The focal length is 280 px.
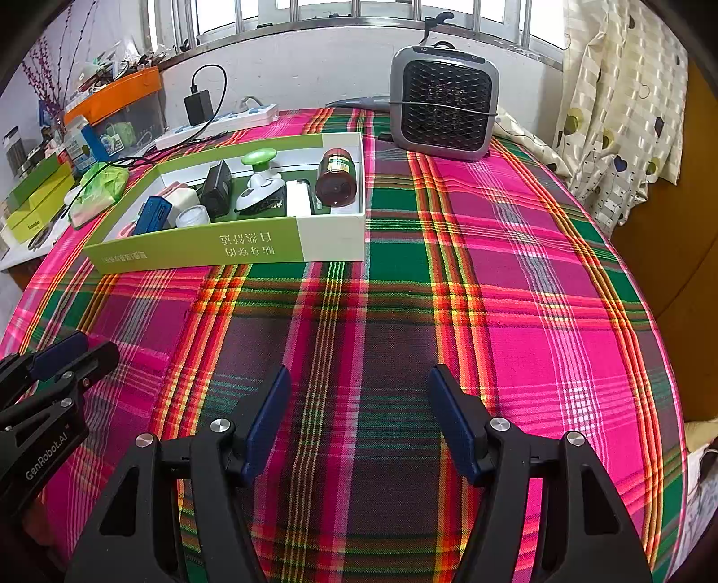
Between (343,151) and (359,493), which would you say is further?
(343,151)

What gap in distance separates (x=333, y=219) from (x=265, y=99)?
2.064 feet

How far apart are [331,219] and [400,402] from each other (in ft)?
0.324

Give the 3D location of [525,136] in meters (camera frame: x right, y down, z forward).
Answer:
(0.295, -0.289, 0.352)

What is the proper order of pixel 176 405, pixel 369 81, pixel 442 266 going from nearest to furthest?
1. pixel 176 405
2. pixel 442 266
3. pixel 369 81

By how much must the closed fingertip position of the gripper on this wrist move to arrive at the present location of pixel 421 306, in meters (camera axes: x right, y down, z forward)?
(0.034, -0.034, 0.019)

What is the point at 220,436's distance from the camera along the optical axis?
6.6 cm

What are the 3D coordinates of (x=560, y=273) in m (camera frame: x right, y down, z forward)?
(0.152, -0.020, 0.165)

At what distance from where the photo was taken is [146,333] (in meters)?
0.137

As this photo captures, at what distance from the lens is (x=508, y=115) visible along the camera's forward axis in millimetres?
361

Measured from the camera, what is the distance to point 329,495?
0.299 ft

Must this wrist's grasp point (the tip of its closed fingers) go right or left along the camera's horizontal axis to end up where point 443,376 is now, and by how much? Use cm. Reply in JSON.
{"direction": "right", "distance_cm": 3.2}

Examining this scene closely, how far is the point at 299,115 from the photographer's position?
416mm

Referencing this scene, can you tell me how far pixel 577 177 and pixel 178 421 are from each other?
737 millimetres

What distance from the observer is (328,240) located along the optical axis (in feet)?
0.508

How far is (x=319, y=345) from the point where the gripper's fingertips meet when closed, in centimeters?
2.5

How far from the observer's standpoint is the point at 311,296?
154 millimetres

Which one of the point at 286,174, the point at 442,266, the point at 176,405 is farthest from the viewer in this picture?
the point at 286,174

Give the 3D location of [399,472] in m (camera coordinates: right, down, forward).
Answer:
(0.017, 0.070, 0.097)

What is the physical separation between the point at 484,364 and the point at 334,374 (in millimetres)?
75

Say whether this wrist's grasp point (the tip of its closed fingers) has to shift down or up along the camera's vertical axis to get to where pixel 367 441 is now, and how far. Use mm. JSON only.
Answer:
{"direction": "down", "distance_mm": 23}

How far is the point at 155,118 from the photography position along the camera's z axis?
0.462 m

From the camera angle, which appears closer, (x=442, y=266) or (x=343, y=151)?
(x=442, y=266)

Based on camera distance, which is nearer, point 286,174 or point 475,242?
point 475,242

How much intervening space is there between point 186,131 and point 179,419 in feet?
1.678

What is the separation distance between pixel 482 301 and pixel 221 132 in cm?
48.5

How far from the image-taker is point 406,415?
0.113m
